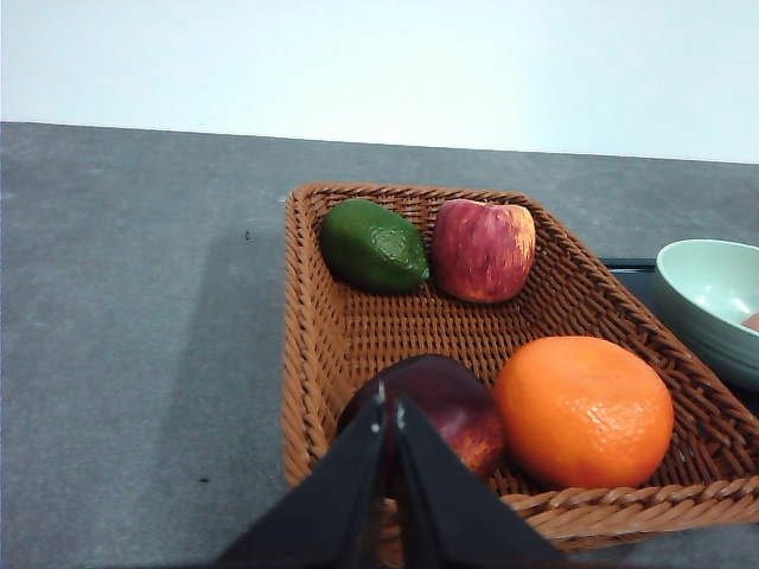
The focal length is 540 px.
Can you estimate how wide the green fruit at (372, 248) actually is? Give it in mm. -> I'd estimate 56 mm.
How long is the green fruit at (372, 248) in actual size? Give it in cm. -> About 8.1 cm, I think.
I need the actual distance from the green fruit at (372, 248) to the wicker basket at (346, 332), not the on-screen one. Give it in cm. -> I'd say 5.7 cm.
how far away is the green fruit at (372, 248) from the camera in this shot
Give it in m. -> It's roughly 0.349 m from the lens.
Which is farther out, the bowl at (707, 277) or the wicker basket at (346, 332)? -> The farther one is the bowl.
